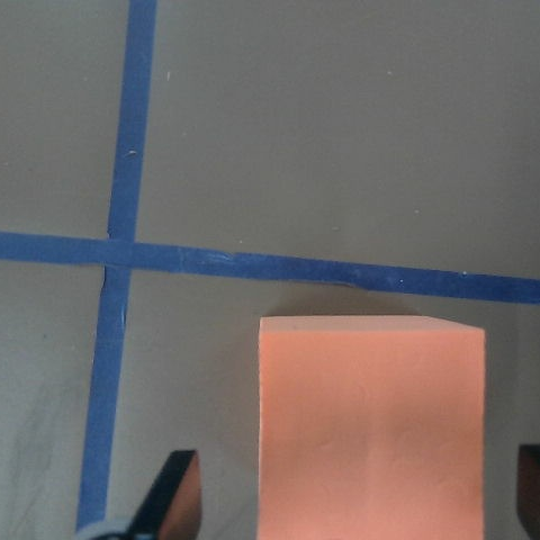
> What is the lateral distance, with direction, from the gripper tips to the orange block, in centimetres? Just the number. Use signs: + is right.
0.3
> Determine the vertical component, in the gripper camera image, of the orange block's offset from the gripper's pointing line. I need it in centimetres. Just the number. Positive means up.
2.2
> How far is the orange block from me, looking through this camera, in centimetres? Just the number.
13.6
